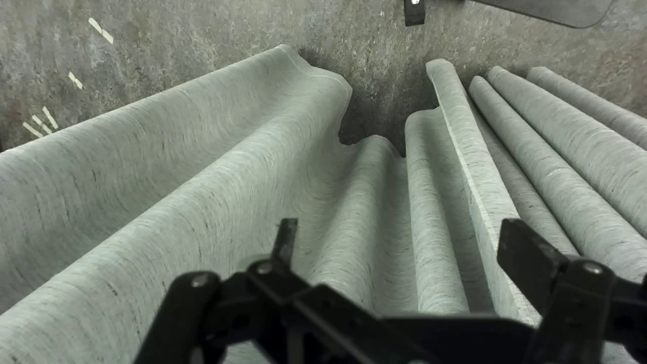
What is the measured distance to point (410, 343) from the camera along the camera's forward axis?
0.251 feet

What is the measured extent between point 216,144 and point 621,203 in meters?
0.62

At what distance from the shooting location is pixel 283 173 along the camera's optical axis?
673 mm

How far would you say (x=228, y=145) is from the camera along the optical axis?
2.354 ft

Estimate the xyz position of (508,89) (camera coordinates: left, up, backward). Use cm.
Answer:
(-45.6, 23.5, -92.7)

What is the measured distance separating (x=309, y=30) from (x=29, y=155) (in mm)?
1117

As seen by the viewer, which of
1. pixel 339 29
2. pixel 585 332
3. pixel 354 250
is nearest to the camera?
pixel 585 332

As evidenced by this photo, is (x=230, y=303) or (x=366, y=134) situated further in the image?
(x=366, y=134)

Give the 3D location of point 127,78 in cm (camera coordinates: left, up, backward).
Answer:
(84.0, 44.8, -157.4)

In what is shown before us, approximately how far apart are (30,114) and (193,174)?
1684mm

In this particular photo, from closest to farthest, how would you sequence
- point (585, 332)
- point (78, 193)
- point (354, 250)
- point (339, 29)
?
point (585, 332) < point (78, 193) < point (354, 250) < point (339, 29)

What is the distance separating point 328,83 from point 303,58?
0.31 m

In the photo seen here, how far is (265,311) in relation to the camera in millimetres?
113

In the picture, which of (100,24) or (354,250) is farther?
(100,24)

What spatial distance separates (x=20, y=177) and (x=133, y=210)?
0.14 metres

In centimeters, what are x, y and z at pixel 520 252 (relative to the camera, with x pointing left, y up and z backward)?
(-7.4, -2.6, -14.1)

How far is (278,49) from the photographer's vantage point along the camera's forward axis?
1.18m

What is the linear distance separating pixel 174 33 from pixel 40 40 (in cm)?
66.0

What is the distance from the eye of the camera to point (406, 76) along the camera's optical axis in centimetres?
131.9

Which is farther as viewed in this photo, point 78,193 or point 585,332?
point 78,193

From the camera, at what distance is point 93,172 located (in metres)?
0.44

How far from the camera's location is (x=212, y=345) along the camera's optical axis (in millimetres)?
109

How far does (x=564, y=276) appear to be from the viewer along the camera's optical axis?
0.11 m
